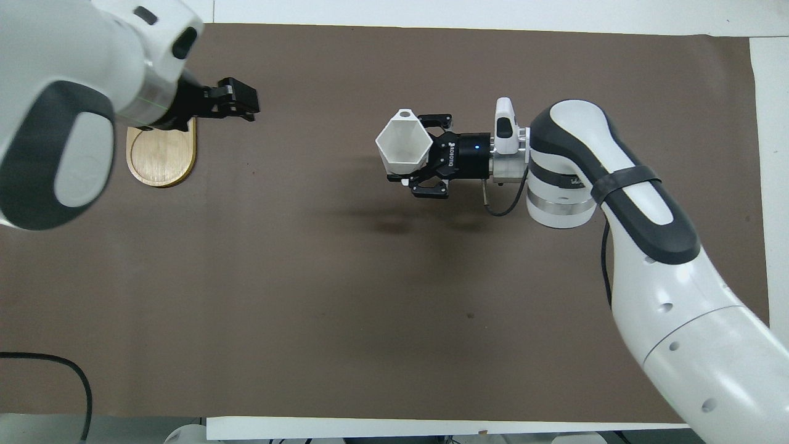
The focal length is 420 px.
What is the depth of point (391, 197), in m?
0.856
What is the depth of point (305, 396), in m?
0.820
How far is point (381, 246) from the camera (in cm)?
84.8
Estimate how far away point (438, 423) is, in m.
0.818
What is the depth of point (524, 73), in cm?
88.2
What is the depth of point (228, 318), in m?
0.832
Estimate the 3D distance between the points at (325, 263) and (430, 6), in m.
0.582
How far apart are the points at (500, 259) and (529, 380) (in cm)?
24.0
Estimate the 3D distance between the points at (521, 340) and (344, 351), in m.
0.353
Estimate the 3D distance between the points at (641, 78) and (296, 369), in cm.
92.6
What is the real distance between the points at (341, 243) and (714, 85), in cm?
84.6
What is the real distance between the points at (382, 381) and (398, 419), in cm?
8.0
